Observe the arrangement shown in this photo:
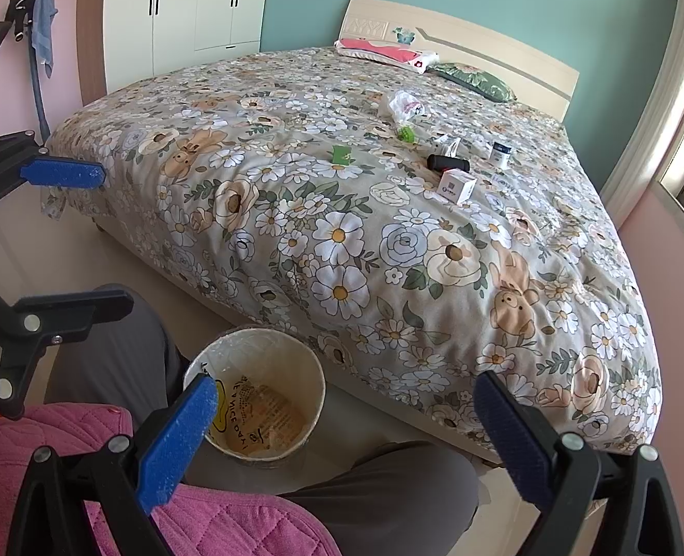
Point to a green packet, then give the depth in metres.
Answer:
(342,154), 0.524 metres

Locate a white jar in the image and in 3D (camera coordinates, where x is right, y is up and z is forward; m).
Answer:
(500, 151), at (0.397, 0.322, 0.684)

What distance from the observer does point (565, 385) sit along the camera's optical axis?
1.095 ft

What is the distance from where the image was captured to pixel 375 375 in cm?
50.5

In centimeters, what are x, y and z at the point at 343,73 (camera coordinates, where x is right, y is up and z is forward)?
(0.4, 95.9, 126.2)

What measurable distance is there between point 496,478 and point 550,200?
0.771m

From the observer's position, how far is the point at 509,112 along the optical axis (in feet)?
4.660

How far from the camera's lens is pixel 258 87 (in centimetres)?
88.7

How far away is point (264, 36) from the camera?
2.323 metres

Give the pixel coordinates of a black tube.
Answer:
(447, 163)

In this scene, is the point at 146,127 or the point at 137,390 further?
the point at 146,127

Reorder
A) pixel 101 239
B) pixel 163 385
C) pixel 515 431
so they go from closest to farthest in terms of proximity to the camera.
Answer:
pixel 515 431 < pixel 163 385 < pixel 101 239

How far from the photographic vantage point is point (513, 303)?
38.2cm

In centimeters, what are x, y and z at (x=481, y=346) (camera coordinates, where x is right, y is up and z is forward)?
(17.9, -8.7, 37.3)

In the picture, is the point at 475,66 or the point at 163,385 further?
the point at 475,66

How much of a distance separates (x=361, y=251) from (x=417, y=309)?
0.347 feet

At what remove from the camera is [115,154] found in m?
0.530

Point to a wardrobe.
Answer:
(184, 18)

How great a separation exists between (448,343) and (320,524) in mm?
268

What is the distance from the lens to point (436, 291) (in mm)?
390

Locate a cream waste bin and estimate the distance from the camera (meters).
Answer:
(256, 396), 0.724 meters

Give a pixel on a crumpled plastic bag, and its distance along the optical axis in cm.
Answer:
[404,105], 74.5 cm

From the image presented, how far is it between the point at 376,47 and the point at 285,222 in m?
1.900
